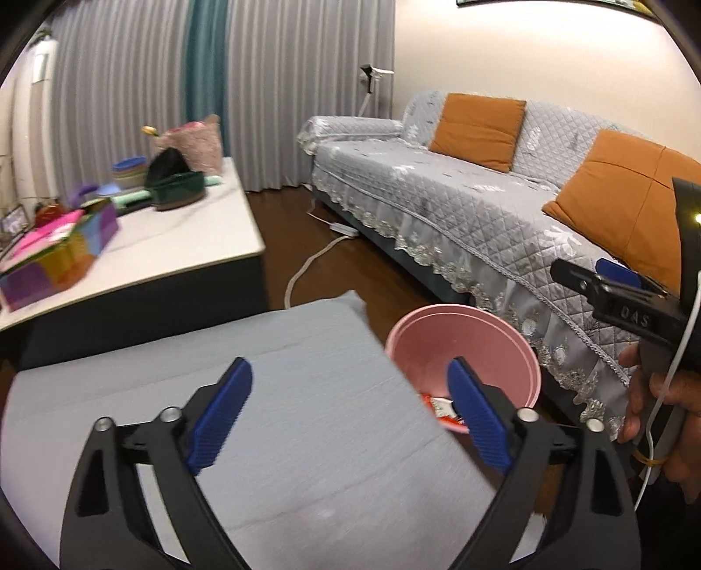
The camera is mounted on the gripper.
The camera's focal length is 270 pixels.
Q: Of the two, pixel (568, 363) and pixel (426, 453), which one is farther back?
A: pixel (568, 363)
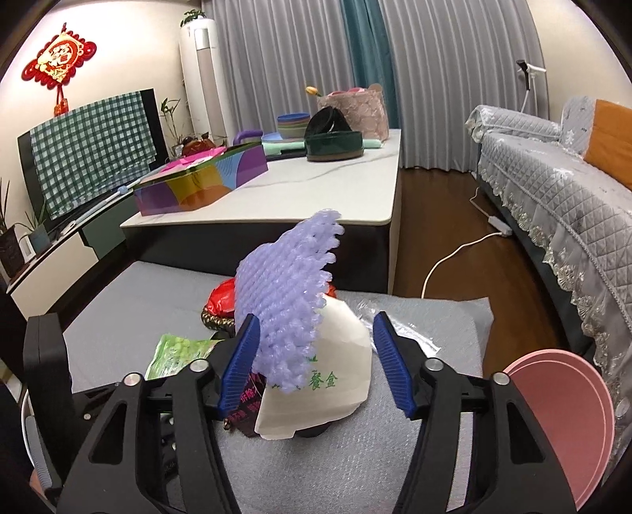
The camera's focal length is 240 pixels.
Q: Of the two, pixel (127, 320) and pixel (413, 110), which one is farther back?
A: pixel (413, 110)
